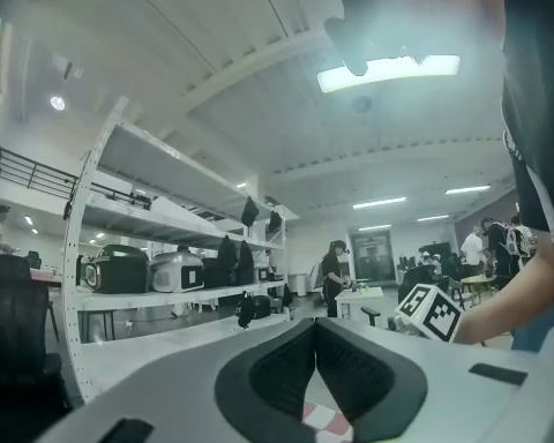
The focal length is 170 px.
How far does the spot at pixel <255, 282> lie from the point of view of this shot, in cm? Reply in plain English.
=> In this image, the depth of the spot at pixel <255, 282> is roughly 172.7 cm.
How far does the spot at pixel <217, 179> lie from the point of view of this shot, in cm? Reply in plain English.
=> In this image, the depth of the spot at pixel <217, 179> is roughly 131.0 cm.
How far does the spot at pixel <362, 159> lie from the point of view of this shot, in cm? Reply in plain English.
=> In this image, the depth of the spot at pixel <362, 159> is roughly 247.9 cm.
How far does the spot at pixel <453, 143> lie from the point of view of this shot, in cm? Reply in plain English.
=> In this image, the depth of the spot at pixel <453, 143> is roughly 179.5 cm.
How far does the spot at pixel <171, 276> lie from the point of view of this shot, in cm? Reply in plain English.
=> In this image, the depth of the spot at pixel <171, 276> is roughly 94.9 cm.
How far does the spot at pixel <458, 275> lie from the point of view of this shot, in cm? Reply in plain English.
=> In this image, the depth of the spot at pixel <458, 275> is roughly 348.3 cm.
